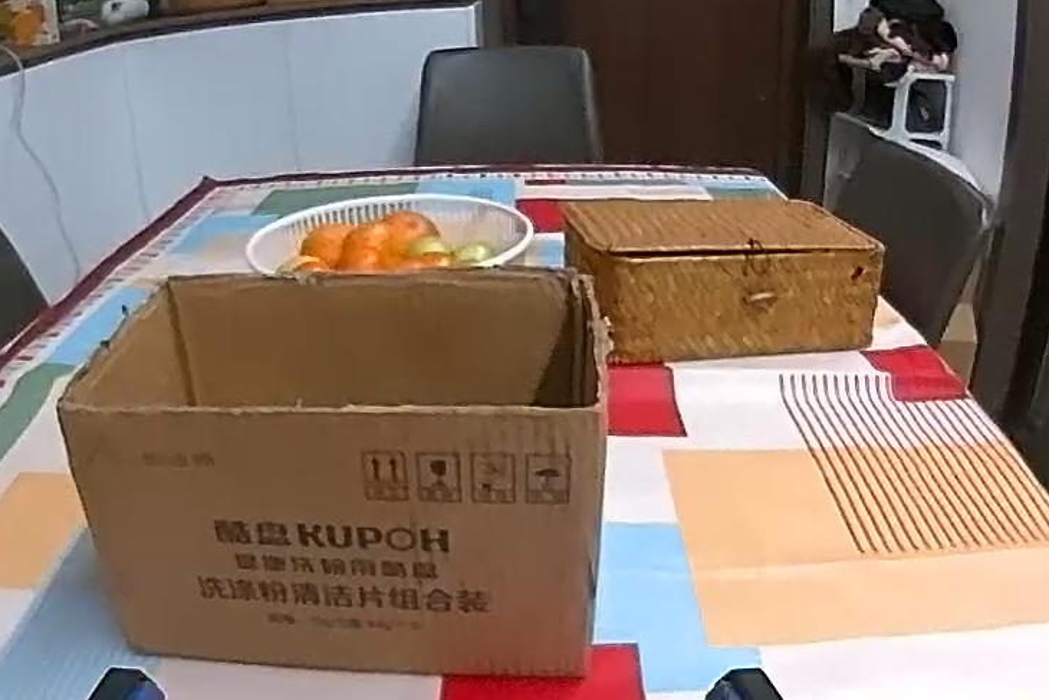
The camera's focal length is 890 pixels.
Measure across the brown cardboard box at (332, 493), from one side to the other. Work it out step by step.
Actual size ~ 20.3 cm
Opposite edges: (332, 278), (332, 666)
Size in pixels = 666 - 278 = 388 px
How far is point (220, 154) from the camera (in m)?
2.152
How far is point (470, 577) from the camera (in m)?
0.378
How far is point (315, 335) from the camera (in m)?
0.484
